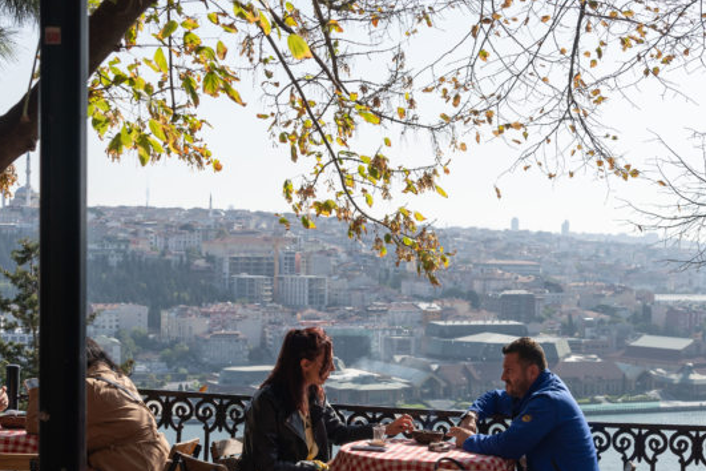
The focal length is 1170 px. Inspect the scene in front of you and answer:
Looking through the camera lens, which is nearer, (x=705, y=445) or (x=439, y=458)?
(x=439, y=458)

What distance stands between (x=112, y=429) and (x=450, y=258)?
505 centimetres

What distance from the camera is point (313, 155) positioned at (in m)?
10.3

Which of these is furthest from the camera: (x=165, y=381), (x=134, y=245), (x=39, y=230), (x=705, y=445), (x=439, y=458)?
(x=134, y=245)

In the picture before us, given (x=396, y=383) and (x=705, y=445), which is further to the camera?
(x=396, y=383)

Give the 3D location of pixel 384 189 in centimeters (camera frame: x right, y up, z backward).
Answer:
(28, 40, -1023)

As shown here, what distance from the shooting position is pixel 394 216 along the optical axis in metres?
10.4

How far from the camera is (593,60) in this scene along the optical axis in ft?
34.0

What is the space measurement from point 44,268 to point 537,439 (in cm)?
442

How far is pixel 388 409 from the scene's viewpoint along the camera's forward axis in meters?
8.07

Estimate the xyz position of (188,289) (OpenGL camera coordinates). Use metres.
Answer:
(-5.17, -1.69, -37.34)

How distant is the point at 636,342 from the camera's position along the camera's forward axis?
2734 centimetres

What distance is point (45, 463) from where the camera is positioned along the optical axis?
239cm

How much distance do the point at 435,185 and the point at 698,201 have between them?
226 centimetres

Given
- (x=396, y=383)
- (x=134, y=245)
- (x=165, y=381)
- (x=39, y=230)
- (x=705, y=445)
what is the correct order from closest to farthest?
(x=39, y=230), (x=705, y=445), (x=396, y=383), (x=165, y=381), (x=134, y=245)

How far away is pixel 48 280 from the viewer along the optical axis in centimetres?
237

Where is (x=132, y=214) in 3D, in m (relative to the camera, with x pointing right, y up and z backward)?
(-7.18, 0.68, -38.83)

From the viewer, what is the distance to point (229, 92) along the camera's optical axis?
8.66 metres

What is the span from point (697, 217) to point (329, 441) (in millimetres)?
4129

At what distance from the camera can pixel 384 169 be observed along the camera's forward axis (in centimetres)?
1002

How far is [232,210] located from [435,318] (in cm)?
1105

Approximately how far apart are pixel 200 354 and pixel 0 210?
6.94 m

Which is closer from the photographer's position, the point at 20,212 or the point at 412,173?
the point at 412,173
